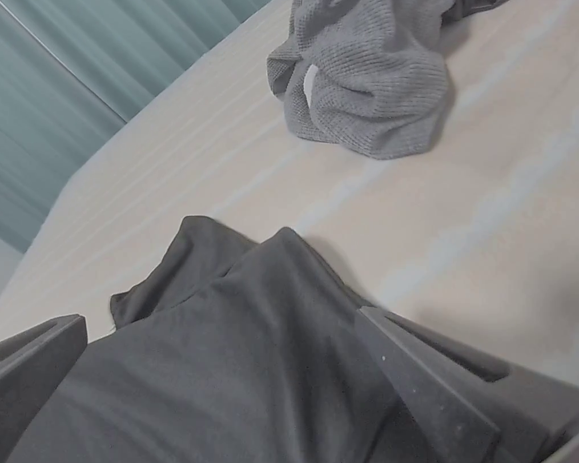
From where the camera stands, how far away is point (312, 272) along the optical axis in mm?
170

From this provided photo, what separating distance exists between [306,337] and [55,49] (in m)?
1.621

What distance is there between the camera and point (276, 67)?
0.310m

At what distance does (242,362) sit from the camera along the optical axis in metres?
0.166

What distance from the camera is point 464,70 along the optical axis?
0.202 meters

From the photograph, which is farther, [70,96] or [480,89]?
[70,96]

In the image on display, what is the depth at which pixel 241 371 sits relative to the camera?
0.538ft

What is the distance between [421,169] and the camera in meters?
0.183

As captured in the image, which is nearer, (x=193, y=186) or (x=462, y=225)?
(x=462, y=225)

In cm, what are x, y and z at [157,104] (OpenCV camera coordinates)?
(-45.6, -44.3, 90.1)

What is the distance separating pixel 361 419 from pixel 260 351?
64mm

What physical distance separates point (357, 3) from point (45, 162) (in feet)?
6.323

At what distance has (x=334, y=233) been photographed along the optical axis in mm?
196

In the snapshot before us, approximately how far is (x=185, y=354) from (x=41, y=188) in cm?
201.9

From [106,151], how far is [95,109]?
48.6cm

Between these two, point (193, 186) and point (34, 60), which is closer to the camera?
point (193, 186)

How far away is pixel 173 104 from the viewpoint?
72.7 cm

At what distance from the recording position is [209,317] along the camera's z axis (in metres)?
0.196

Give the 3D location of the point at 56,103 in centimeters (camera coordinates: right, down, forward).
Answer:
(-120.3, -63.9, 112.7)

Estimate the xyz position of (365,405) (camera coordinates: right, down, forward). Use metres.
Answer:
(0.035, 0.076, 0.127)

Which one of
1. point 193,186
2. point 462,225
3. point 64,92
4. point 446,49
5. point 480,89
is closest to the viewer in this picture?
point 462,225

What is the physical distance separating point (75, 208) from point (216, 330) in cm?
77.6

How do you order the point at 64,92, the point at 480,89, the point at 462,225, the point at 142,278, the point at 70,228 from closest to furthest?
the point at 462,225 → the point at 480,89 → the point at 142,278 → the point at 70,228 → the point at 64,92
